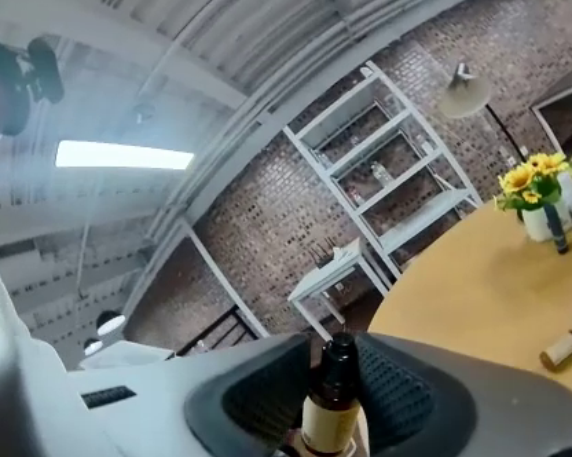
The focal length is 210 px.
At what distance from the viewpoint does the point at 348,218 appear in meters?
2.403

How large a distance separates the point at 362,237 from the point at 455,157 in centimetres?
147.0

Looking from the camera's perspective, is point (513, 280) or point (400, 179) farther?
point (400, 179)

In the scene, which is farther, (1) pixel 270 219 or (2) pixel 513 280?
(1) pixel 270 219

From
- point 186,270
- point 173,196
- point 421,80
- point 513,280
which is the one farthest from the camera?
point 186,270

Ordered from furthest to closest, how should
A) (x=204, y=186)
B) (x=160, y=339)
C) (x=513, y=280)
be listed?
(x=160, y=339) > (x=204, y=186) > (x=513, y=280)

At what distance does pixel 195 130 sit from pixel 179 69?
4.079 feet

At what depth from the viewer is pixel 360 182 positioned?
2.246m

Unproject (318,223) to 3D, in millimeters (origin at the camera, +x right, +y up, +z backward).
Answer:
(398, 61, -2567)

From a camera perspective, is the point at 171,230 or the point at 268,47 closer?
the point at 268,47

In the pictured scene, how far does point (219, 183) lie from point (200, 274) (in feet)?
5.252

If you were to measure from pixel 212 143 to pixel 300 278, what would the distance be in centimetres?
201.8

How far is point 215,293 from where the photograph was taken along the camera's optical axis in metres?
3.482

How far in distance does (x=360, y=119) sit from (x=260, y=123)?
1333 millimetres

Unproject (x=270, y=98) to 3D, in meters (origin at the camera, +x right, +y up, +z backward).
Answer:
(-0.227, 1.455, -2.151)

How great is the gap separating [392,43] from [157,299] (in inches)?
240.68

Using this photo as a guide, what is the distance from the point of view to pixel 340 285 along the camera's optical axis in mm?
2562

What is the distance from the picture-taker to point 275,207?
9.065ft

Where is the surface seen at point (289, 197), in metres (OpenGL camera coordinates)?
(0.038, 0.398, -2.665)

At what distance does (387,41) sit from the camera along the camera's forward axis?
1.823 metres

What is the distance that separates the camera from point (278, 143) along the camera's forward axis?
8.579 ft

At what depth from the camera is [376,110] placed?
204.5cm

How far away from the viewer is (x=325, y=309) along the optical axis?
274.0cm
